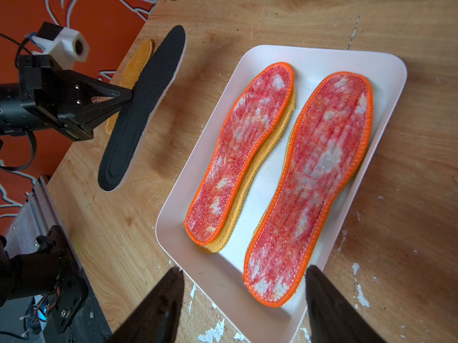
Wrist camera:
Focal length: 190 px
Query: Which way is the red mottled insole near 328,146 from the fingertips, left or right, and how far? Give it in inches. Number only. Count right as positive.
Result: +3.4
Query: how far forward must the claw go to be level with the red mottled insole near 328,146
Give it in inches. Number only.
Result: 5.0
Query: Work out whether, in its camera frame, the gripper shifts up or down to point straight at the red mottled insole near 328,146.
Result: up
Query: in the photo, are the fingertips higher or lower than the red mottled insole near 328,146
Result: lower
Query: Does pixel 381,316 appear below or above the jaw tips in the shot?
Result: below
